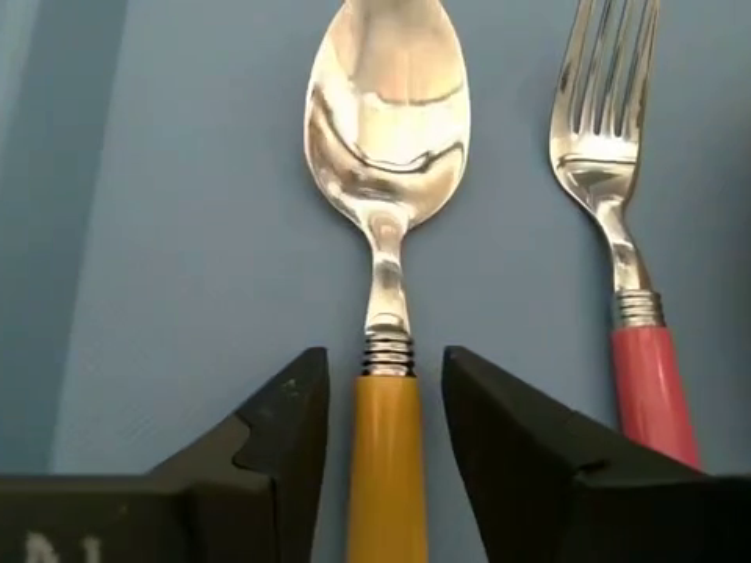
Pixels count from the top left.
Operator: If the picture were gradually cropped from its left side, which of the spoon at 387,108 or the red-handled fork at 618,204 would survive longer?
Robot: The red-handled fork.
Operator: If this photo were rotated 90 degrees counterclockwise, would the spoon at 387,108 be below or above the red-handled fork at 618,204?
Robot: Below.
